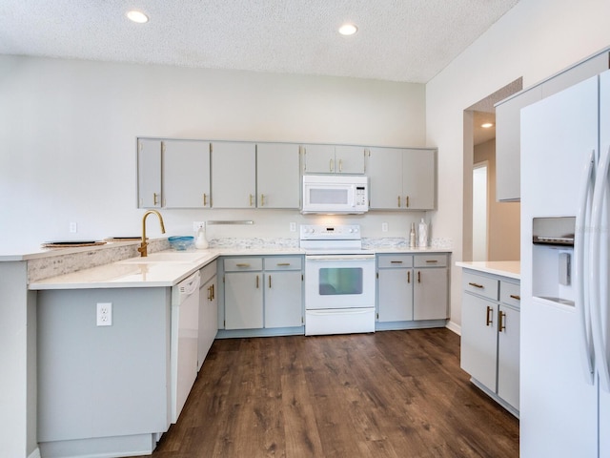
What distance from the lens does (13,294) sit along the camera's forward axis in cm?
131

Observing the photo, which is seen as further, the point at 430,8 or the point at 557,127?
the point at 430,8

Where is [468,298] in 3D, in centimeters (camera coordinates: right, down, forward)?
(119, 50, 209)

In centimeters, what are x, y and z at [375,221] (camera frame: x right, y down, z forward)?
(90, -9, 371)

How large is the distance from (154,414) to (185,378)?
28cm

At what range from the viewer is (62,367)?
1406mm

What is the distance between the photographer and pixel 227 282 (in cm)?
294

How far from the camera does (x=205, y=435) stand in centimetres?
160

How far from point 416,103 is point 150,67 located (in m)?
3.30

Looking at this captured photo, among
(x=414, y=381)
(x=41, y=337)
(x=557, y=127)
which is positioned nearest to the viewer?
(x=557, y=127)

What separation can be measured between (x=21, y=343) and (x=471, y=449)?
226 cm

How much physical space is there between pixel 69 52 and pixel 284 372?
3.96m

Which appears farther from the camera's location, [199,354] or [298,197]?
[298,197]

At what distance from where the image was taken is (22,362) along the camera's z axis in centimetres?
132

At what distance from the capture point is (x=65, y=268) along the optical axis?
1589mm

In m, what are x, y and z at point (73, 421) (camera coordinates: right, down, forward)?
(-1.13, 0.94, 1.41)

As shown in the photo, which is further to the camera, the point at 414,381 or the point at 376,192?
the point at 376,192

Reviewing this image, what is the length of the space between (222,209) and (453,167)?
2701 mm

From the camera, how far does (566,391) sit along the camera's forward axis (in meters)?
1.13

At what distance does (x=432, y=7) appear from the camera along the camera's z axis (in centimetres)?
236

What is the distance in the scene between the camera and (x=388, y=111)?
372cm

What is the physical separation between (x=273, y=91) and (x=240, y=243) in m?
1.91

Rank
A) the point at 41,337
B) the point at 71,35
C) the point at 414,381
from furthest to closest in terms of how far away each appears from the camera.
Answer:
the point at 71,35, the point at 414,381, the point at 41,337
